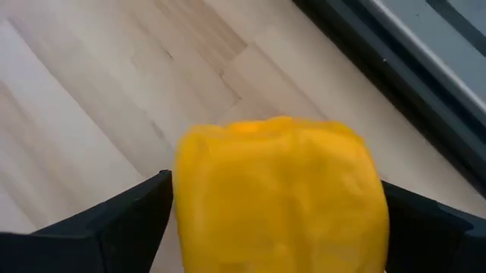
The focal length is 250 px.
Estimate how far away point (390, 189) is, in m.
0.085
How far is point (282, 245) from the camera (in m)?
0.073
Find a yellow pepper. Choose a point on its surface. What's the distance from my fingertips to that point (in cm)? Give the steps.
Where the fingertips would meet: at (265, 180), depth: about 10.9 cm
Yellow pepper: at (276, 189), depth: about 7.5 cm
Ahead = object depth - fingertip depth = 7.5 - 10.9 = -3.4 cm
Right of the fingertips: about 0.0 cm
Down from the fingertips: about -0.3 cm
Distance = sqrt(ahead^2 + right^2 + down^2) = sqrt((-3.4)^2 + 0.0^2 + (-0.3)^2) = 3.4 cm
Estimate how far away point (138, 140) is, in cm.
13.6
